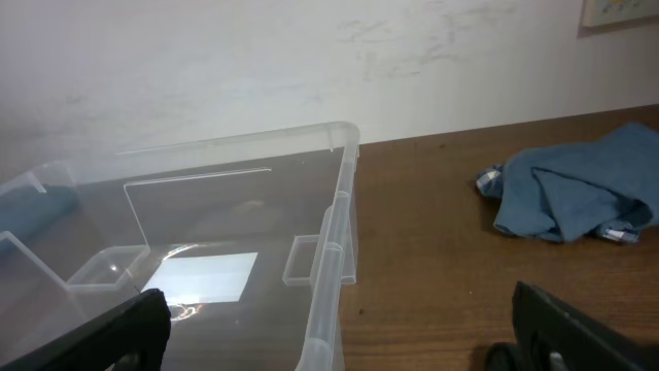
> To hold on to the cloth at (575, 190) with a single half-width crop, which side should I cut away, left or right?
left
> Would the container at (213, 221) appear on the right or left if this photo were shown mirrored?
right
